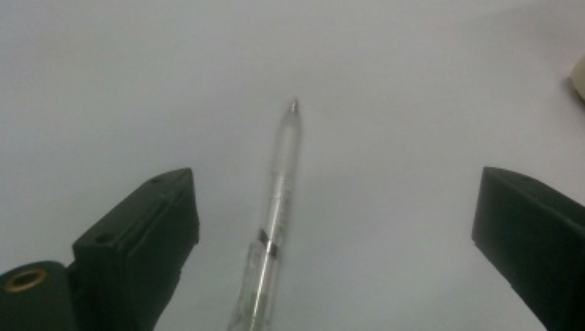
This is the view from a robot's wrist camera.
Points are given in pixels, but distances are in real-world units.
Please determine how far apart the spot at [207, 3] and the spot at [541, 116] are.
About 24.3cm, straight-line.
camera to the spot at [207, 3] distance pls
The depth is 24.8cm.
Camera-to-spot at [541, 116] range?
Approximately 22.3cm.
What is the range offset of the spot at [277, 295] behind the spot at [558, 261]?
About 8.7cm.
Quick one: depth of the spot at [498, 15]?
The spot at [498, 15] sits about 27.5cm away.
